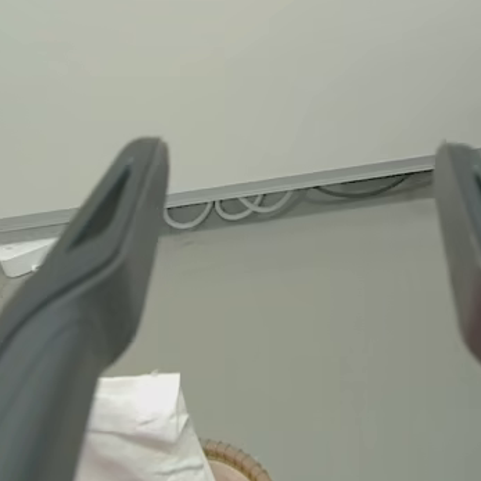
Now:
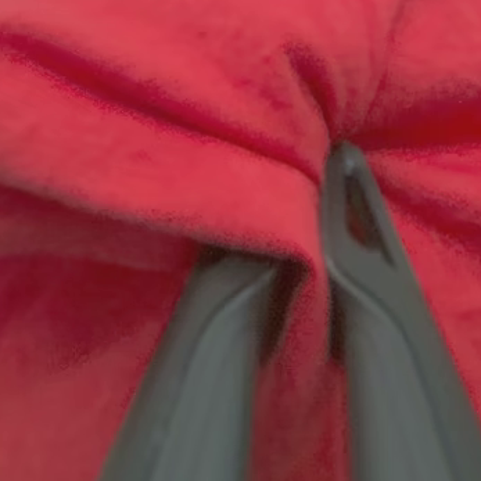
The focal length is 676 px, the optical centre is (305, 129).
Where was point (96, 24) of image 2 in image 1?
moved
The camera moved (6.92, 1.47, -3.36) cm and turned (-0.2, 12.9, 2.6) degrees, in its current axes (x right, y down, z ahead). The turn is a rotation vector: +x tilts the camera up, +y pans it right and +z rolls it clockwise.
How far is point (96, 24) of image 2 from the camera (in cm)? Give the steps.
In image 1: it moved, so can't triangulate
Estimated depth ~ 7.9 cm
